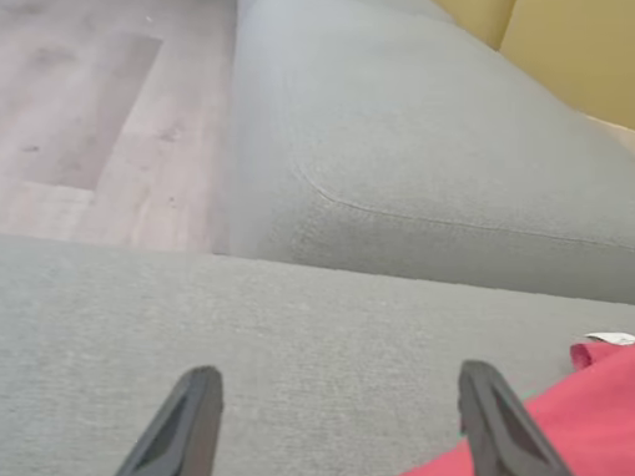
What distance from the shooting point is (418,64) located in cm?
95.5

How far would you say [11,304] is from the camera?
0.291 meters

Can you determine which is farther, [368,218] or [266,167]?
[266,167]

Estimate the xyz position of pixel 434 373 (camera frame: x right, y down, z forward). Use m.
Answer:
(0.058, 0.067, 0.294)

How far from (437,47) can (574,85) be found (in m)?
0.307

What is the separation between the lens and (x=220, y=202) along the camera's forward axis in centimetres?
125.7

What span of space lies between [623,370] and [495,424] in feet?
0.653

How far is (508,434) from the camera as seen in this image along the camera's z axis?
83 mm

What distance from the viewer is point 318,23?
1112 mm

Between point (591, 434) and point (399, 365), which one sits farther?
point (399, 365)

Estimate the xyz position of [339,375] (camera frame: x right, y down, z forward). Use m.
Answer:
(0.010, 0.064, 0.279)

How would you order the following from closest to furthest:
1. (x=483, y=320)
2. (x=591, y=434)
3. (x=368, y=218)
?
1. (x=591, y=434)
2. (x=483, y=320)
3. (x=368, y=218)

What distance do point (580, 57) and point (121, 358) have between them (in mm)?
1185

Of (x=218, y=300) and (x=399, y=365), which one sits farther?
(x=218, y=300)

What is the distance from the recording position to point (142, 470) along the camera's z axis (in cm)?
7.9

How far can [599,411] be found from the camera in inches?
9.33

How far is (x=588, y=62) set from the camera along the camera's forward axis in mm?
1180

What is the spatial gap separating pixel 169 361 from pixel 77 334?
45 mm

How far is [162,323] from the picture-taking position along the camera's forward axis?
0.297 m

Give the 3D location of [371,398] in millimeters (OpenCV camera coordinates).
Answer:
(24, 72, 269)

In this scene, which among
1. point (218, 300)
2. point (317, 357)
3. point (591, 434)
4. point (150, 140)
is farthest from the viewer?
point (150, 140)

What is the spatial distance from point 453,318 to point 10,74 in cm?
163.8

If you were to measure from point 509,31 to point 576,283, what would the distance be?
1112 mm
